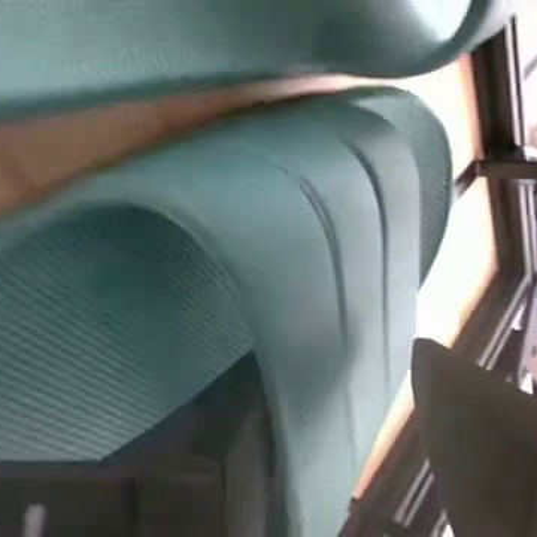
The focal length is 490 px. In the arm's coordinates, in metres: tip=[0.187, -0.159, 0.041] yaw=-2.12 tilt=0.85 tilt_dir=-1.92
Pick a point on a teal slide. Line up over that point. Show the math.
Teal slide: at (133, 299)
Spot straight below the gripper: (355, 352)
Gap right in the picture: about -0.032 m
Gap up in the picture: about 0.012 m
Picture right, in the arm's axes = (cos(yaw), sin(yaw)) = (cos(-2.12), sin(-2.12)) = (-0.522, -0.853)
Picture up, in the arm's axes = (-sin(yaw), cos(yaw)) = (0.853, -0.522)
Move = gap right * picture right + gap up * picture up = -0.032 * (-0.522, -0.853) + 0.012 * (0.853, -0.522) = (0.027, 0.021) m
Goal = tip + move = (0.187, -0.159) + (0.027, 0.021) = (0.214, -0.138) m
Distance to move = sqrt(0.027^2 + 0.021^2) = 0.034 m
Lined up before the move (within 0.02 m)? 0.034 >= 0.02, so no
